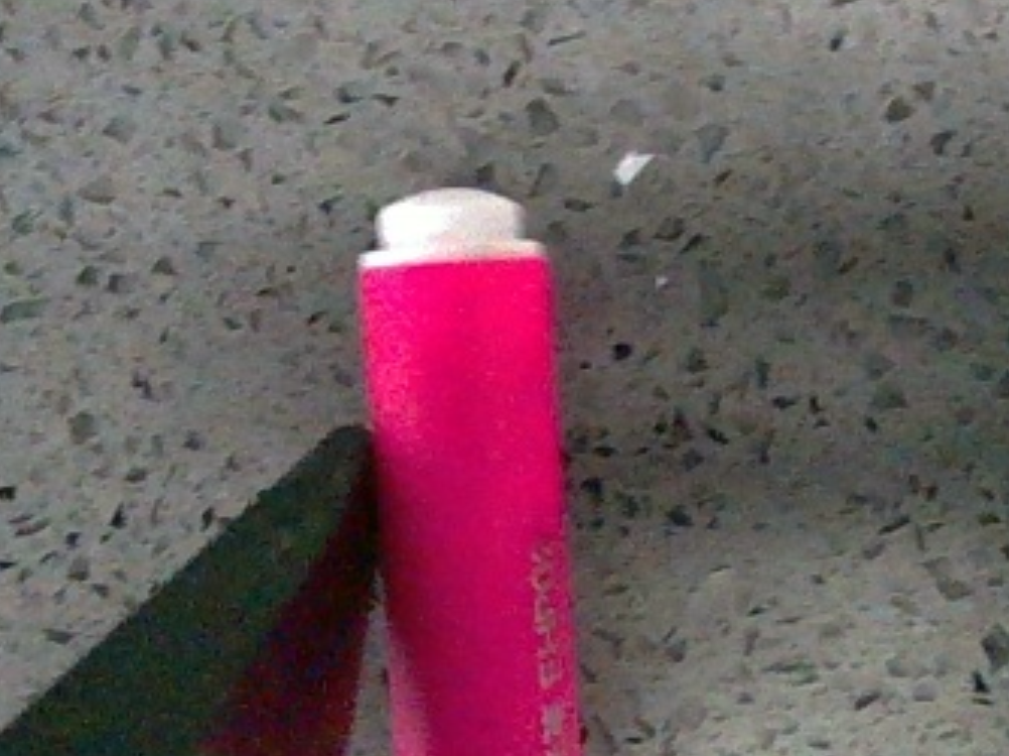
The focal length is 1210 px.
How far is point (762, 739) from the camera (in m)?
0.10
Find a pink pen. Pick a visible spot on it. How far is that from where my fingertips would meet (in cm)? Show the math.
Where the fingertips would meet: at (705, 470), depth ≈ 10.0 cm
Pink pen: at (460, 322), depth ≈ 9.1 cm
Forward = object depth − fingertip depth = 9.1 − 10.0 = -0.9 cm
Right of the fingertips ≈ -1.9 cm
Down from the fingertips ≈ -1.3 cm
Distance = √(forward² + right² + down²) = √((-0.9)² + (-1.9)² + (-1.3)²) = 2.5 cm
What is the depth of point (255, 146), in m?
0.11
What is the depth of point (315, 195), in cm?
10.8
